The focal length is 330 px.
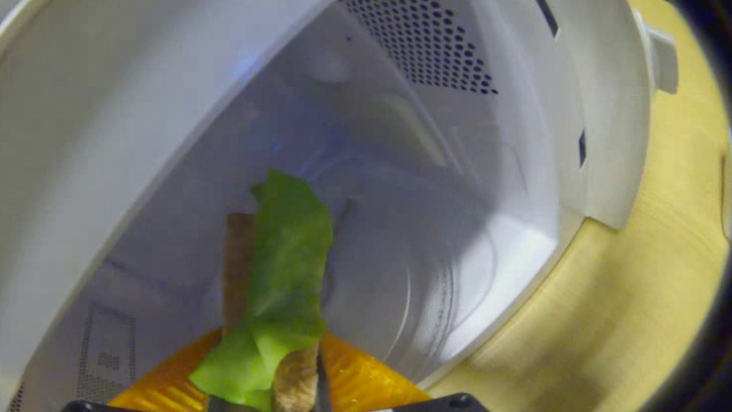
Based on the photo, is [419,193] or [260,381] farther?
[419,193]

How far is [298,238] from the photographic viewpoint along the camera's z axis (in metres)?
0.109

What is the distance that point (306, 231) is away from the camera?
0.112 meters

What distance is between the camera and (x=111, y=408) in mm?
48

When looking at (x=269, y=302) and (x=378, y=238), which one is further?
(x=378, y=238)

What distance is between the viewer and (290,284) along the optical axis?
0.103 meters

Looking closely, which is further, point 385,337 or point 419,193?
point 419,193

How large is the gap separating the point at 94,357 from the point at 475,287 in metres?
0.283

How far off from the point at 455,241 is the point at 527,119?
11.8cm

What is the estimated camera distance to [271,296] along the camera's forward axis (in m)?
0.100

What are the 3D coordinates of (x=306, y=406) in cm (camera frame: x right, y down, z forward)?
(-1.3, 7.4, 8.3)

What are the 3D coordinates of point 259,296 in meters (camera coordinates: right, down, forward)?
(-0.034, 0.036, 0.099)

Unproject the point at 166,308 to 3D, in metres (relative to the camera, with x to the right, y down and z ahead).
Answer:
(-0.178, 0.114, 0.238)

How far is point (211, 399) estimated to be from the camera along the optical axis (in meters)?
0.073

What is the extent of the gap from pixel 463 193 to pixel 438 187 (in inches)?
0.85

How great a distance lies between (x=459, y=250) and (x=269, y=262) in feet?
0.447

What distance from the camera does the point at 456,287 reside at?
0.188 meters

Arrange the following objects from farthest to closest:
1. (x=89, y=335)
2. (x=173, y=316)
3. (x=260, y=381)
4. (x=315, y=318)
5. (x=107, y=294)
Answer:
(x=173, y=316), (x=107, y=294), (x=89, y=335), (x=315, y=318), (x=260, y=381)

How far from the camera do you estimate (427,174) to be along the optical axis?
0.731 ft

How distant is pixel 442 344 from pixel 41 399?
0.252m

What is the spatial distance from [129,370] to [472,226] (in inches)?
11.41

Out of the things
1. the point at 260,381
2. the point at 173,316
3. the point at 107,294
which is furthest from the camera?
the point at 173,316

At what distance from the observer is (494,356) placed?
18.8cm
